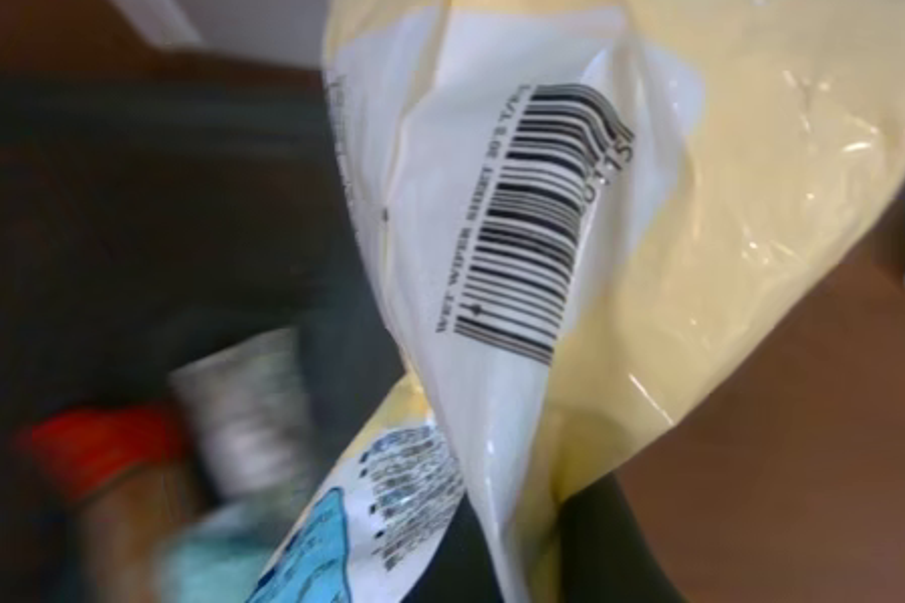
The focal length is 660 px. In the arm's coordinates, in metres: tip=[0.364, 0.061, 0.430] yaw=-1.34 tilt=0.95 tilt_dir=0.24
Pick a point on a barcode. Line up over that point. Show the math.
Barcode: at (514, 253)
Going straight down, the gripper lands at: (544, 473)
Error right in the image ≈ -0.003 m
Error up in the image ≈ 0.019 m
Image right, in the arm's axes = (cos(yaw), sin(yaw)) = (cos(-1.34), sin(-1.34)) = (0.229, -0.973)
Image up, in the arm's axes = (-sin(yaw), cos(yaw)) = (0.973, 0.229)
Move = error right × image right + error up × image up = -0.003 × (0.229, -0.973) + 0.019 × (0.973, 0.229) = (0.018, 0.007) m
Goal = tip + move = (0.364, 0.061) + (0.018, 0.007) = (0.382, 0.068) m
Distance to move = √(0.018² + 0.007²) = 0.019 m
Lined up before moving (within 0.02 m)? 0.019 < 0.02, so yes
